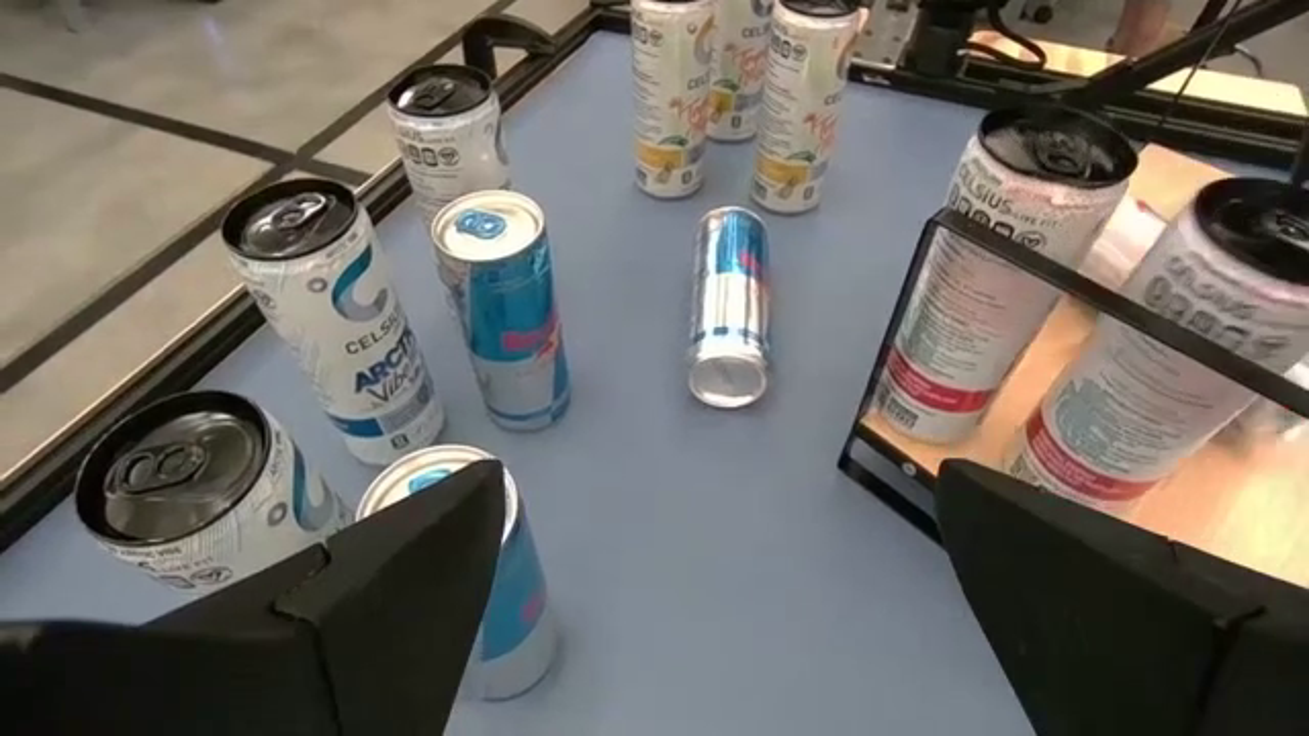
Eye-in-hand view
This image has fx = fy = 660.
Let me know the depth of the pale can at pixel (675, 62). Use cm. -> Seen from the camera, the pale can at pixel (675, 62) lies at a depth of 44.0 cm.
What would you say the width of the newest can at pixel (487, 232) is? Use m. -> In reality, the newest can at pixel (487, 232) is 0.047 m wide.
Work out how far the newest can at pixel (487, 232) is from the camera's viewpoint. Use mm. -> Along the camera's viewing axis, the newest can at pixel (487, 232) is 299 mm out.
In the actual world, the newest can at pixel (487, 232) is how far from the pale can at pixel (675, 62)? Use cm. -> The vector from the newest can at pixel (487, 232) to the pale can at pixel (675, 62) has a length of 22.0 cm.
